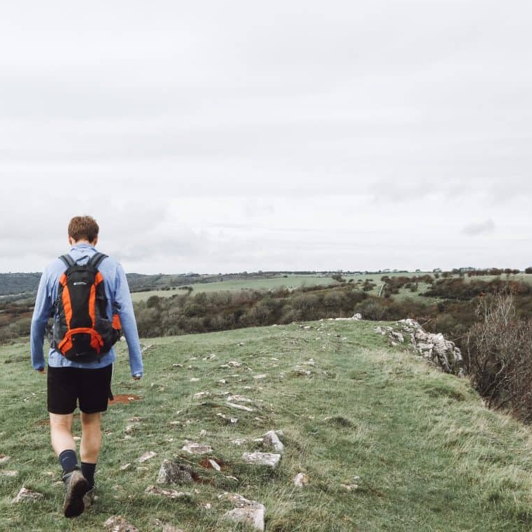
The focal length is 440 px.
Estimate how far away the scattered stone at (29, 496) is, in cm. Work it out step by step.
Endpoints: (12, 499), (43, 495)
Actual size ≈ 33.7 cm
Size in the image = √((43 − 12)² + (499 − 495)²) = 31 px
Distance from the camera = focal length × actual size / size in the image = 440 × 33.7 / 31 = 478.3 cm
